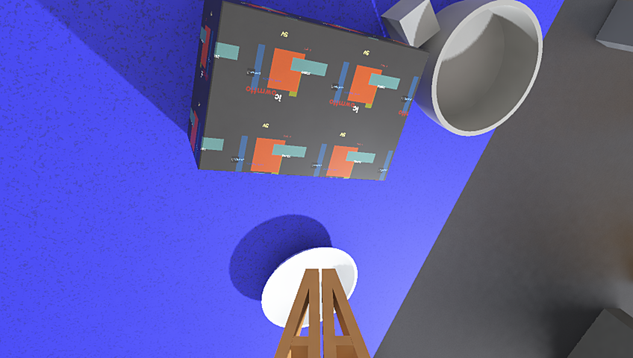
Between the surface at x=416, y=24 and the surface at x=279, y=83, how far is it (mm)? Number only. 147
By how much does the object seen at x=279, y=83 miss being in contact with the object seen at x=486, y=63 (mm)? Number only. 29
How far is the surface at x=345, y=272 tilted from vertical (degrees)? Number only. 43
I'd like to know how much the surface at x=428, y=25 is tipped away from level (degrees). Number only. 0
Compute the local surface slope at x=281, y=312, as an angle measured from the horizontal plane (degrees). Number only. 46
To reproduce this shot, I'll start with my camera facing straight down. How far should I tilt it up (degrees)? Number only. 36
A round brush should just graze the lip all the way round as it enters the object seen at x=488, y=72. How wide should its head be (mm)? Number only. 119
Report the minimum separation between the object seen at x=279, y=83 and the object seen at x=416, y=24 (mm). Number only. 5
